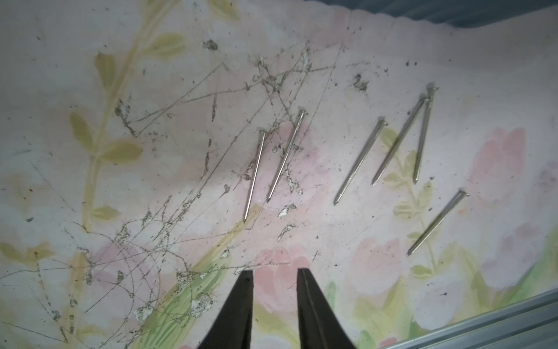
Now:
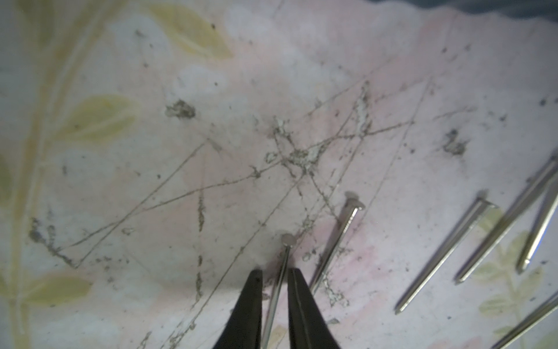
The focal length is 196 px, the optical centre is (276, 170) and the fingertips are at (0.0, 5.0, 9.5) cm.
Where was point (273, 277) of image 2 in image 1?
[254, 162]
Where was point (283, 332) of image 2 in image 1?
[258, 210]
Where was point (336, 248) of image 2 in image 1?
[293, 145]
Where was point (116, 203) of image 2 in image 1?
[167, 96]
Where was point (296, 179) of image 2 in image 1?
[269, 94]
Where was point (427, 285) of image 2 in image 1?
[354, 184]
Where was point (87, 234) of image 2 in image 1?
[147, 114]
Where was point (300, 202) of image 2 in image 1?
[272, 109]
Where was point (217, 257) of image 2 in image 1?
[220, 141]
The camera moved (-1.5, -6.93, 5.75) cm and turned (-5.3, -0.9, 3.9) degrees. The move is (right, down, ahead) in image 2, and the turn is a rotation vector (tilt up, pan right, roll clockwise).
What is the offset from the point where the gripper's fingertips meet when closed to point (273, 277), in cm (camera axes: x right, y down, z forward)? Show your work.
Same point in image 1: (254, 162)
Lens distortion: small
With the camera's turn undone = (254, 162) rotated by (5.3, 0.9, -3.9) degrees = (256, 145)
Shift in y = 145 − 277 = -132 px
Pixels from centre = 145 − 170 = -25 px
Depth = (focal length × move down − pixels from centre × move ahead) ÷ shift = (196 × (-6.93) − (-25) × 5.75) ÷ (-132) = (-1358.28 − (-143.75)) ÷ (-132) = -1214.53 ÷ (-132) = 9.2 cm
Right of the camera ≈ -0.1 cm
Down from the camera ≈ 4.7 cm
From the fingertips = (right, down, depth) − fingertips = (-0.1, 4.7, 9.2) − (0.0, 5.0, 9.5) = (-0.1, -0.3, -0.3) cm
Between the fingers? yes
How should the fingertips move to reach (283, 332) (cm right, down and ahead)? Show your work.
Same point in image 1: (258, 210)
Lens distortion: small
With the camera's turn undone = (258, 210) rotated by (5.3, 0.9, -3.9) degrees = (263, 192)
Shift in y = 192 − 332 = -140 px
Pixels from centre = 192 − 170 = 22 px
Depth = (focal length × move down − pixels from centre × move ahead) ÷ shift = (196 × (-6.93) − 22 × 5.75) ÷ (-140) = (-1358.28 − 126.5) ÷ (-140) = -1484.78 ÷ (-140) = 10.6 cm
Right of the camera ≈ 0.4 cm
Down from the camera ≈ 8.2 cm
From the fingertips = (right, down, depth) − fingertips = (0.4, 8.2, 10.6) − (0.0, 5.0, 9.5) = (0.4, 3.2, 1.1) cm
Between the fingers? no
